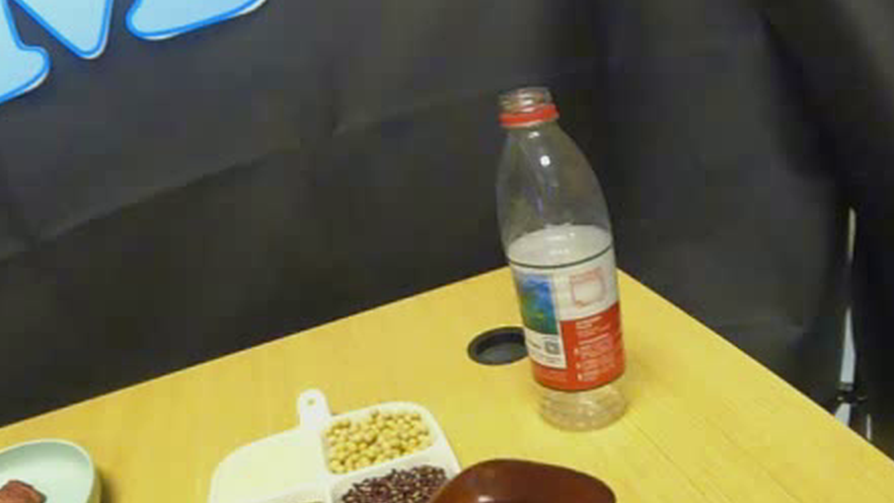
Checking the white divided dish at (x=268, y=477) against the small bottle at (x=556, y=234), the farther from the camera turns out to be the white divided dish.
Measured across, the small bottle at (x=556, y=234) comes to 2.1 inches.
